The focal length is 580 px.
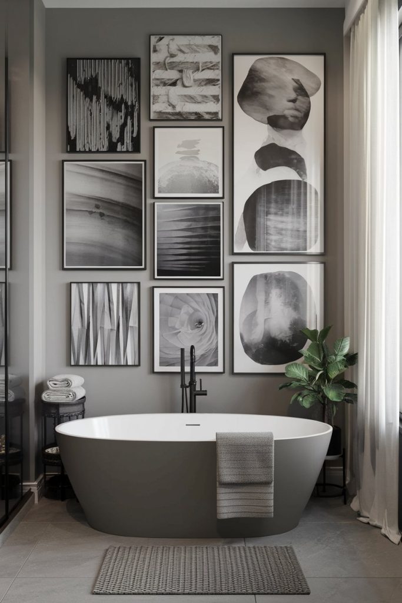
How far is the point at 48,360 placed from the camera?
404 centimetres

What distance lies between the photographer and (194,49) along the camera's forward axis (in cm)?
399

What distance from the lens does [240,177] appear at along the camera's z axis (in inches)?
157

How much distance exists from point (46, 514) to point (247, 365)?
5.23ft

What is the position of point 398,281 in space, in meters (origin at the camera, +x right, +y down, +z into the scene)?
(1.07, -0.11, 3.12)

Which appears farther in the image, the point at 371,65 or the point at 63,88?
the point at 63,88

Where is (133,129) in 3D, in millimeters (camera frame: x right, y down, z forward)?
(-464, -1187, 3998)

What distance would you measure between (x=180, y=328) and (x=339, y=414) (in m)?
1.26

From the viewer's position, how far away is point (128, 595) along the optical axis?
254 cm

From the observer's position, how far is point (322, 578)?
8.78 feet

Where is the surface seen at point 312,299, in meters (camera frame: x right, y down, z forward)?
(0.77, -0.01, 4.00)

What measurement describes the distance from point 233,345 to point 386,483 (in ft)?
4.52

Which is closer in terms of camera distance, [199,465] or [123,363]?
[199,465]

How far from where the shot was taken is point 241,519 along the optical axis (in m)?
3.05

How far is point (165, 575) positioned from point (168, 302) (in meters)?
1.83

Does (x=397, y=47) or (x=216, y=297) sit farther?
(x=216, y=297)

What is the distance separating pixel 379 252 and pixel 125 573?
211cm

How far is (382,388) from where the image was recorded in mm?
3180

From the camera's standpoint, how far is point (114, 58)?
13.1 ft

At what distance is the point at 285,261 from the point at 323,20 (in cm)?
169

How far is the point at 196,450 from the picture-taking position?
2.97 meters
